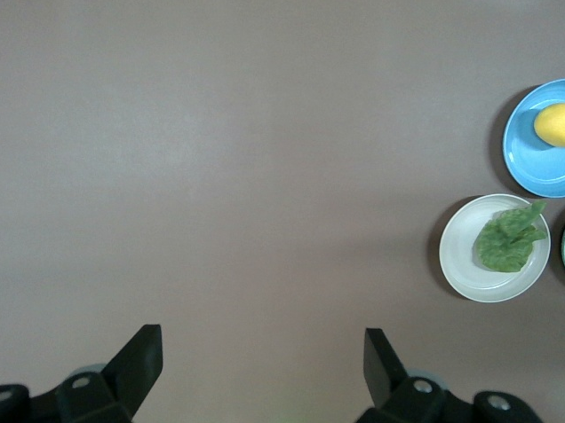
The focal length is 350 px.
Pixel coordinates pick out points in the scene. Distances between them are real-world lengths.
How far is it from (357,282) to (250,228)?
0.220 m

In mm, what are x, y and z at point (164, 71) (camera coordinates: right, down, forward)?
(-198, -237, 582)

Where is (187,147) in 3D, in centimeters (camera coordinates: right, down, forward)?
(-16.6, -11.1, 59.9)

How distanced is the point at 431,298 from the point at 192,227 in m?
0.461

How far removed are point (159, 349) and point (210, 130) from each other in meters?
0.495

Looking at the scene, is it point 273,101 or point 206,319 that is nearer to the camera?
point 273,101

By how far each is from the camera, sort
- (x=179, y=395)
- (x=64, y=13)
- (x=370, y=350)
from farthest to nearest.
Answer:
(x=179, y=395), (x=64, y=13), (x=370, y=350)

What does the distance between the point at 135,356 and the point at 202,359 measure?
584 mm

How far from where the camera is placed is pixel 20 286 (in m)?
0.631

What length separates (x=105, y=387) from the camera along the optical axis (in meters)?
0.107

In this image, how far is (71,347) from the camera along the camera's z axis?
0.648m

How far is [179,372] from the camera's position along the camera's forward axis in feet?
2.154

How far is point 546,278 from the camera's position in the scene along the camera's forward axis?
0.635 metres

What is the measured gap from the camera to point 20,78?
582 millimetres

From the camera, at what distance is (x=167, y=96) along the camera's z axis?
587 mm

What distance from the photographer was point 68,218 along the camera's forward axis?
615mm

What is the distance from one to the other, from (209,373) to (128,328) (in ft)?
0.576

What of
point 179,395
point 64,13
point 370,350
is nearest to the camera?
point 370,350

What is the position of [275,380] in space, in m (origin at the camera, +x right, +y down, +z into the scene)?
(-0.013, 0.328, 0.659)

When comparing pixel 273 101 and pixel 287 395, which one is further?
pixel 287 395

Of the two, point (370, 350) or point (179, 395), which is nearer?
point (370, 350)

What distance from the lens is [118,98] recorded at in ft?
1.927

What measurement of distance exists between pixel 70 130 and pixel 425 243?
0.658 metres
